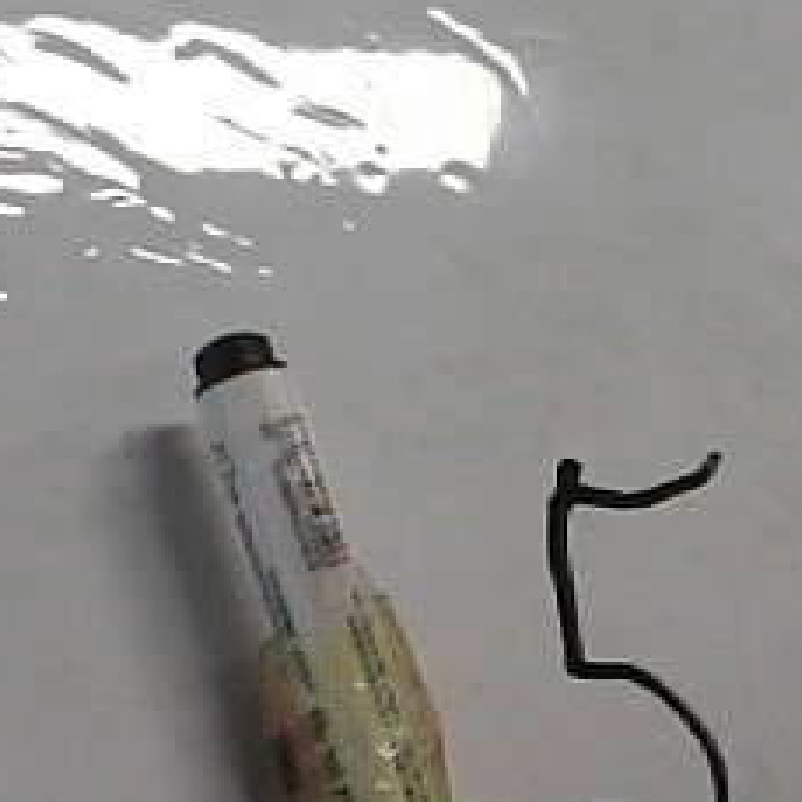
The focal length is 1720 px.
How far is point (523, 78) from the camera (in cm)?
34.6
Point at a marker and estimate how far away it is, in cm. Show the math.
Pixel: (316, 625)
Endpoints: (254, 645), (389, 595)
Size in pixels = sqrt((389 - 254)^2 + (645 - 595)^2) = 144 px
Actual size: about 2.3 cm
Depth = focal length * actual size / size in pixels = 1720 * 2.3 / 144 = 27.5 cm
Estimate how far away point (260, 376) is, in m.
0.28
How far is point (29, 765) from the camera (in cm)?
26.6
